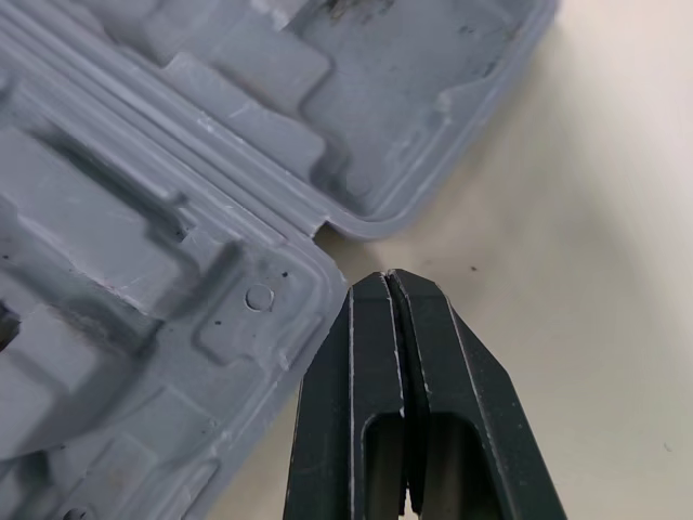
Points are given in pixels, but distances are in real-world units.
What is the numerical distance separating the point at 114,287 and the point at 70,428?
0.038 m

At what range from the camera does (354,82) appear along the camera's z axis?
149 millimetres

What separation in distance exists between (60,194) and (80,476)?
2.99 inches

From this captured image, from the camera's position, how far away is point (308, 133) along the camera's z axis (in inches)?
5.14

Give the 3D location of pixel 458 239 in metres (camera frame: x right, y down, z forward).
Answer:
(0.037, -0.007, 0.143)

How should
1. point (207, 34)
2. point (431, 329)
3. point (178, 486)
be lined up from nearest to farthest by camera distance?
point (431, 329) < point (178, 486) < point (207, 34)

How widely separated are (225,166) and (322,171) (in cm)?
2.9

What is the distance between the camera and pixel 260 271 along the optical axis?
123mm

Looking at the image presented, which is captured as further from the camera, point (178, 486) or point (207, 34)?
point (207, 34)

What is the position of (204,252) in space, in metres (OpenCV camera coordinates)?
(-0.040, -0.002, 0.118)

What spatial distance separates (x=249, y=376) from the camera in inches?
4.63

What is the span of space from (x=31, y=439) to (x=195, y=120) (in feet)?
0.300

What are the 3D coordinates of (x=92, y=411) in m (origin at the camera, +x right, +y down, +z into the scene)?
(-0.067, 0.040, 0.112)

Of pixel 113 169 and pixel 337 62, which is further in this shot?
pixel 337 62

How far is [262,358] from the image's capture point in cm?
11.8

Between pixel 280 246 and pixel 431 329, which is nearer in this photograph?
pixel 431 329

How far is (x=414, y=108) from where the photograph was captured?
0.147 m

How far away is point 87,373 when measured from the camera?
0.344ft

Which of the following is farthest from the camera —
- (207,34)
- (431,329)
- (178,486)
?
(207,34)

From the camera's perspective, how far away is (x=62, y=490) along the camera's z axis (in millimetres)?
112

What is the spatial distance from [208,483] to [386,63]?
0.143m

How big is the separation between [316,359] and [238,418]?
59mm

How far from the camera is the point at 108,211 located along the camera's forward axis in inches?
4.55
